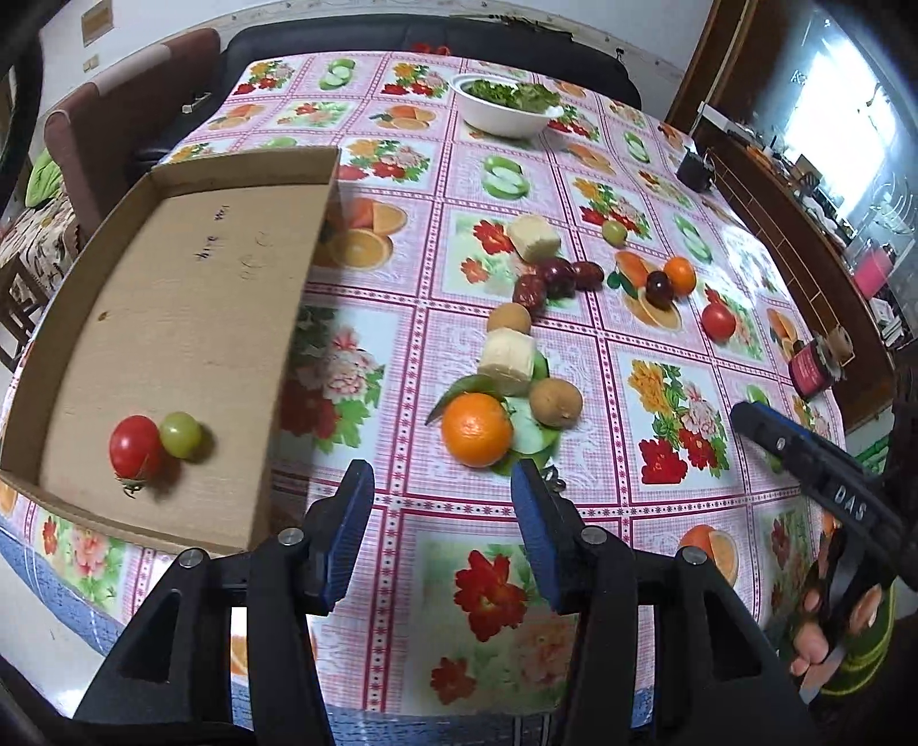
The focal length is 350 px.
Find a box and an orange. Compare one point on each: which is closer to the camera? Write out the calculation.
Box: pixel (173, 311), depth ≈ 18.1 cm
Orange: pixel (476, 428), depth ≈ 15.0 cm
Depths: 15.0 < 18.1
Closer: orange
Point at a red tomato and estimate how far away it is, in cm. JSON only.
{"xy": [718, 322], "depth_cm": 23.2}
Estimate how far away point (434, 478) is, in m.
0.166
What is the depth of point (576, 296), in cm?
24.3
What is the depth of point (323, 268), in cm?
22.1
